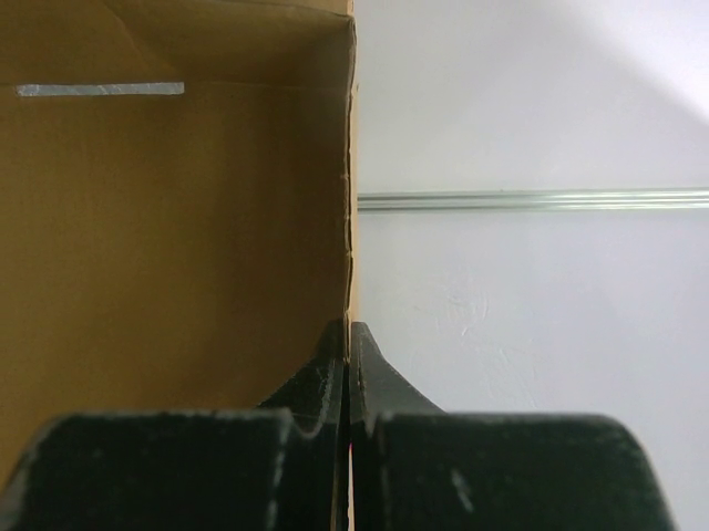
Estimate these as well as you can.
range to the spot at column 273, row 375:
13.8 cm
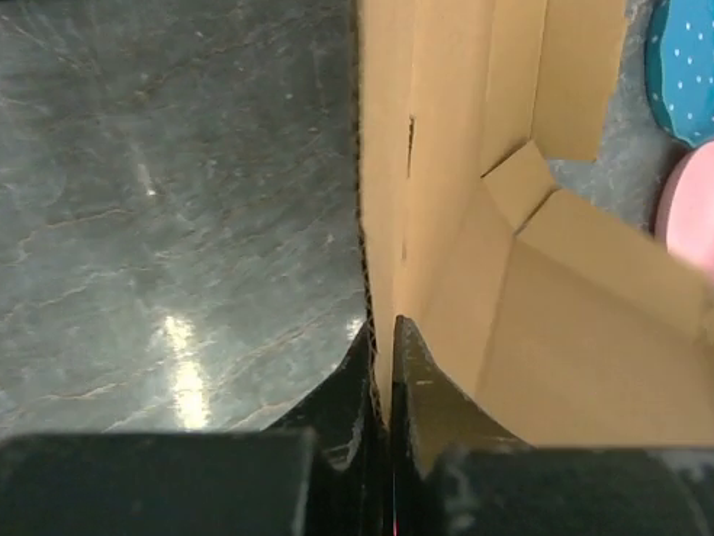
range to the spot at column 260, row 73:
34.0 cm
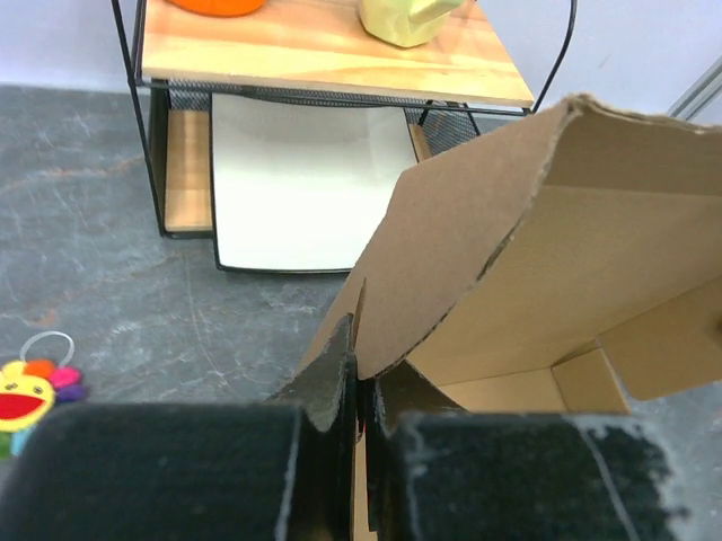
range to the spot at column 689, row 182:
13.6 cm
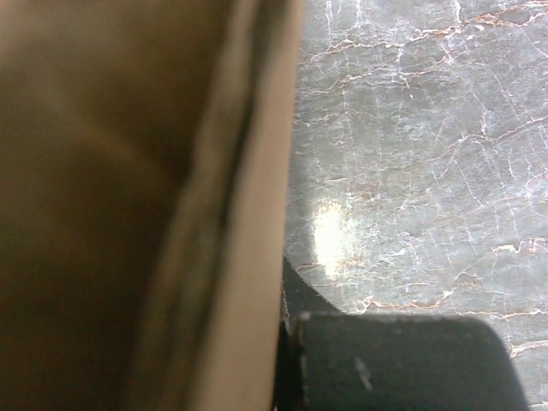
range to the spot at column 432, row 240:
19.4 cm
